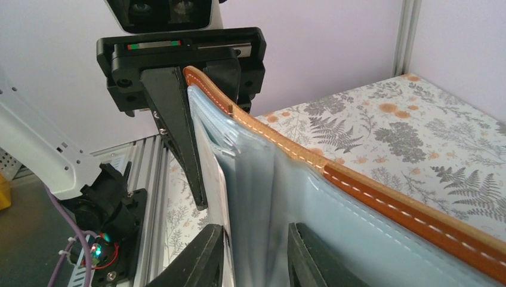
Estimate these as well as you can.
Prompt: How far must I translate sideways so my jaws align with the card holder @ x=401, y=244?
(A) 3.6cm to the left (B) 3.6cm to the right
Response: (B) 3.6cm to the right

